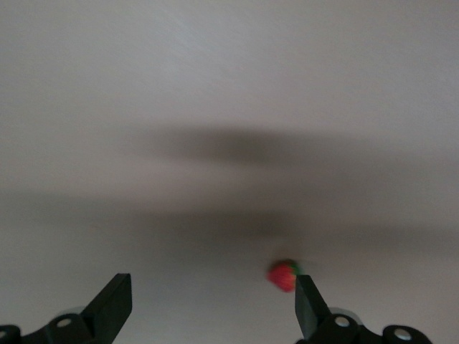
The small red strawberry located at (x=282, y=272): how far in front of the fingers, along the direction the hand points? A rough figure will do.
13 centimeters
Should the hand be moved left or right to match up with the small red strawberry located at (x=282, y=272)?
right
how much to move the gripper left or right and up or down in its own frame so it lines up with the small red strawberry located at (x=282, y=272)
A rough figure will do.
right: 7 centimeters, down: 5 centimeters
